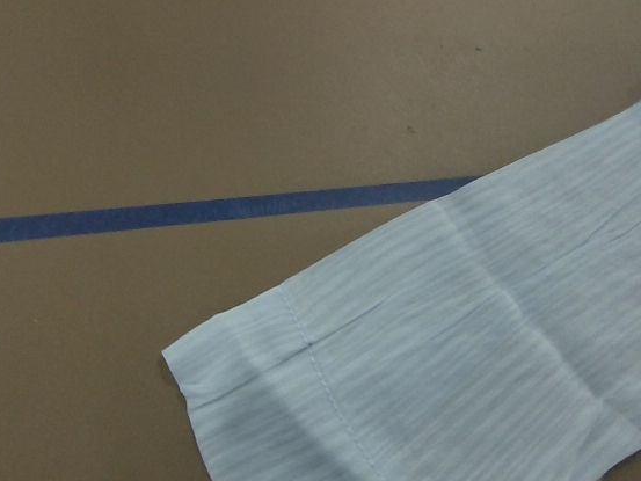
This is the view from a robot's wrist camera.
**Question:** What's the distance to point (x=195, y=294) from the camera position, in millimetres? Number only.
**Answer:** 199

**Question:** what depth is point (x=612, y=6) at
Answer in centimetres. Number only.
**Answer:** 32.3

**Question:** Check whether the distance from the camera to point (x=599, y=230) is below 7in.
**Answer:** no

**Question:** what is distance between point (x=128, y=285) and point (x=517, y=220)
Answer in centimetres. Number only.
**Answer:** 16.6

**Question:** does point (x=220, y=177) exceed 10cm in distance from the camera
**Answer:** yes

